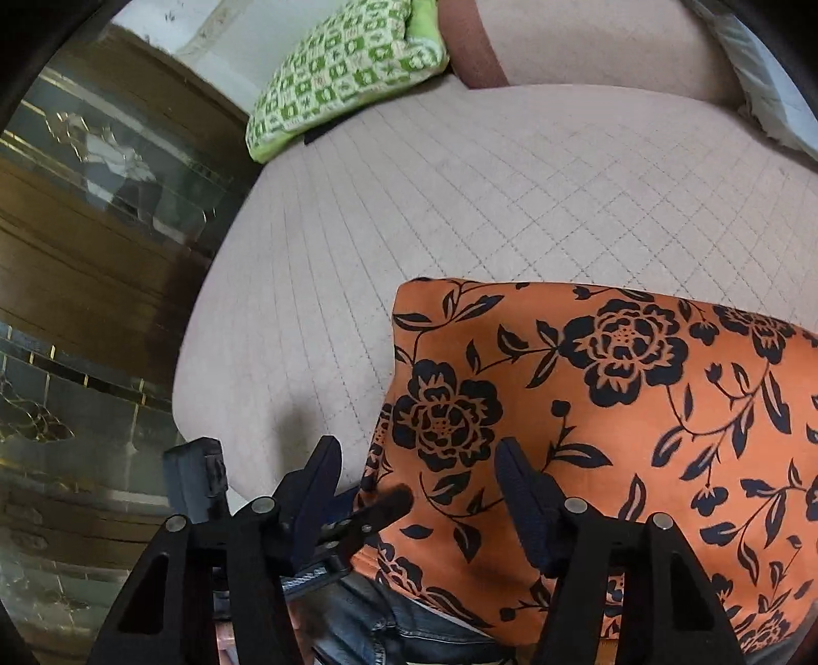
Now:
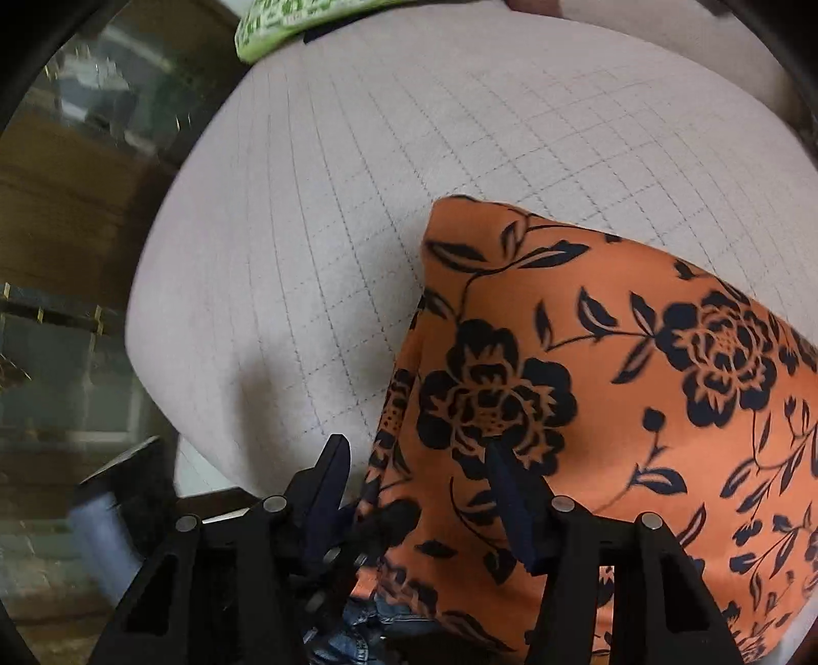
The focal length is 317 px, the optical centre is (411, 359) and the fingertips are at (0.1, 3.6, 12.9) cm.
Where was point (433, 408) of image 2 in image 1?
[402, 419]
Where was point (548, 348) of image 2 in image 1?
[477, 372]
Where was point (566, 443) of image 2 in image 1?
[495, 435]
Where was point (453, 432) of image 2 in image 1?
[417, 436]
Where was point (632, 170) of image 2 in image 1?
[558, 222]
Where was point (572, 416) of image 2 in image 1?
[499, 415]
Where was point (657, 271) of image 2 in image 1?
[558, 300]
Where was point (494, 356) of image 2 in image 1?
[438, 381]
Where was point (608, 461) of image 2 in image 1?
[529, 444]
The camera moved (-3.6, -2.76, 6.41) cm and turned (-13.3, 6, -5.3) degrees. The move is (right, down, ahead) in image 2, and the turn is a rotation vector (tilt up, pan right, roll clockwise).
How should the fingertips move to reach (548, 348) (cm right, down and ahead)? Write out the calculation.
Same point in image 1: (477, 372)
Lens distortion: too large to triangulate
Depth ~ 13.3 cm
Right of the camera ~ 6.1 cm
Down from the camera ~ -0.5 cm
From the fingertips = (right, down, depth) - fingertips = (6.1, -0.5, 13.3) - (0.1, 3.6, 12.9) = (6.0, -4.1, 0.4) cm
Would closing now pinch that exact spot? no
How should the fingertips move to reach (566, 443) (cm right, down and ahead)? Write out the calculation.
Same point in image 1: (495, 435)
Lens distortion: too large to triangulate
Depth ~ 12.6 cm
Right of the camera ~ 6.9 cm
Down from the camera ~ 3.7 cm
From the fingertips = (right, down, depth) - fingertips = (6.9, 3.7, 12.6) - (0.1, 3.6, 12.9) = (6.8, 0.1, -0.3) cm
Would closing now pinch that exact spot? no
